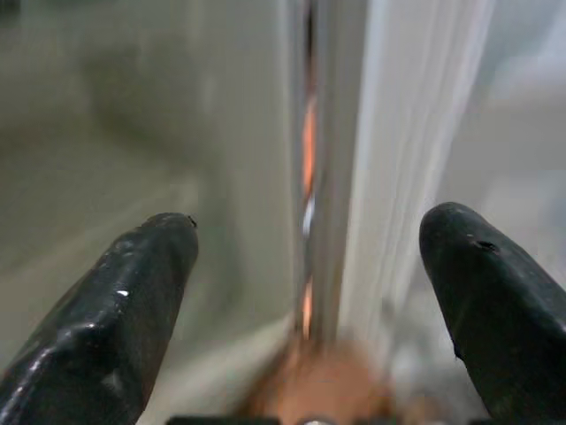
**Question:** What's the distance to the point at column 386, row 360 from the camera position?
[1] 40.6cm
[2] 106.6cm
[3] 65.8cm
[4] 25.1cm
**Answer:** 1

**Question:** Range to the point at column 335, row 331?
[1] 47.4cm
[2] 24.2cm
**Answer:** 1

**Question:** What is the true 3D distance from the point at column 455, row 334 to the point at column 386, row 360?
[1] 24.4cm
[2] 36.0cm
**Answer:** 2

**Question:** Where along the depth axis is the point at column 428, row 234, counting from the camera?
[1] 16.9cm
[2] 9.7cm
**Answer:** 2

